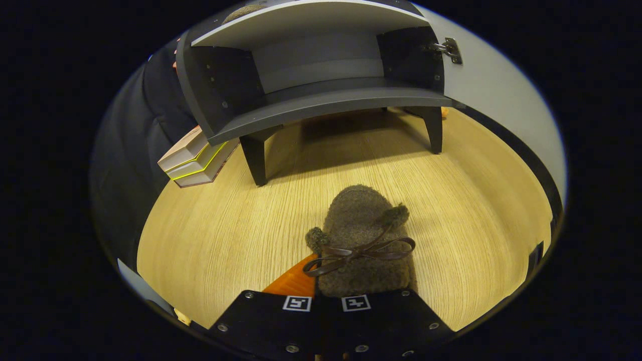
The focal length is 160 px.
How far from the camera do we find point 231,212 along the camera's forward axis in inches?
8.65

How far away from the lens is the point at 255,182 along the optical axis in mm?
244

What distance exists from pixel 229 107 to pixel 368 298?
290 mm

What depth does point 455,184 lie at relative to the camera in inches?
6.92

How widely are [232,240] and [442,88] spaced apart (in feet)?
1.29

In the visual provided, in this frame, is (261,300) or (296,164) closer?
(261,300)

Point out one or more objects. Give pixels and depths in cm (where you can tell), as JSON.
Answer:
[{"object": "dark shoe cabinet", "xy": [321, 108], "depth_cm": 15.2}, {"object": "fuzzy brown slipper", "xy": [363, 235]}, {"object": "wooden tabletop", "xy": [225, 235], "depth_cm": 18.7}]

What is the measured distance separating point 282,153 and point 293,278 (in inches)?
10.92

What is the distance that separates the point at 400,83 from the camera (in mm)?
219

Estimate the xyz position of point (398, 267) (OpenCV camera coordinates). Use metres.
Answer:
(0.048, 0.060, 0.087)

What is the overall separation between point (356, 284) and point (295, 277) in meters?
0.04

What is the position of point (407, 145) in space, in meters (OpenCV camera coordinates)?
(0.148, -0.087, 0.262)

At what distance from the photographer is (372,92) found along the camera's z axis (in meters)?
0.17

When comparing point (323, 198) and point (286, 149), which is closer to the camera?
point (323, 198)

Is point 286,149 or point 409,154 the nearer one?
point 409,154

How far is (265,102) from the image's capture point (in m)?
0.23

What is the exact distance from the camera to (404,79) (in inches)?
9.91

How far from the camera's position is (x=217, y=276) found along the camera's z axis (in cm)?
14.0
